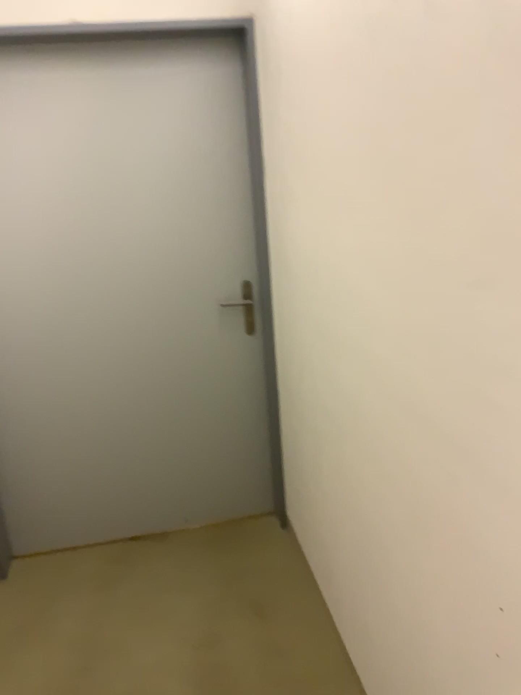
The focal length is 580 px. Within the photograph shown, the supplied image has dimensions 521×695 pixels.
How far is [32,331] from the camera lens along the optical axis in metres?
2.26

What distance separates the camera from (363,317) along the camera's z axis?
1.32 meters

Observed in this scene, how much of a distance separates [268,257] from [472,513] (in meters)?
1.43

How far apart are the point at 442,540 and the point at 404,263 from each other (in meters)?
0.51

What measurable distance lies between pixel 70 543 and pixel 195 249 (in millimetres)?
1372

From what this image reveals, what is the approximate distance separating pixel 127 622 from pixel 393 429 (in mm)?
1402

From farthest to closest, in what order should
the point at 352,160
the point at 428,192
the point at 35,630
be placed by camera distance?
the point at 35,630 > the point at 352,160 > the point at 428,192

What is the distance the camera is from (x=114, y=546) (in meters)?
2.52

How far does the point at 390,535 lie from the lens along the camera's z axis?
1.32 metres

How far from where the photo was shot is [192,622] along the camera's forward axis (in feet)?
6.74

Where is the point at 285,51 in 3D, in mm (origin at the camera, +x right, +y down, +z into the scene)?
(76, -859, 1738)

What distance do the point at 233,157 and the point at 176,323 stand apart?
69 centimetres

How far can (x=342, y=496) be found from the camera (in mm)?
1672

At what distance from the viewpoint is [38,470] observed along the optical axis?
241 centimetres

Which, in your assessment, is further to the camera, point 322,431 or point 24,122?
point 24,122

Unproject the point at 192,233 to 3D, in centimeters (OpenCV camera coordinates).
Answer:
(-26, -42, 229)

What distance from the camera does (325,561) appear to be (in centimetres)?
194

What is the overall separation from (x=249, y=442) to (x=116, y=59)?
160 cm

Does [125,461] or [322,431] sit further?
[125,461]

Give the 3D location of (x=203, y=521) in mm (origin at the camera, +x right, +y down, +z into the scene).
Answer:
(-250, 812, 2609)

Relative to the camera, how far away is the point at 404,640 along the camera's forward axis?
131 centimetres

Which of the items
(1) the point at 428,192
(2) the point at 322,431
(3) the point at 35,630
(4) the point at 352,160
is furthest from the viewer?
(3) the point at 35,630

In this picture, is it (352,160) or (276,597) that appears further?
(276,597)
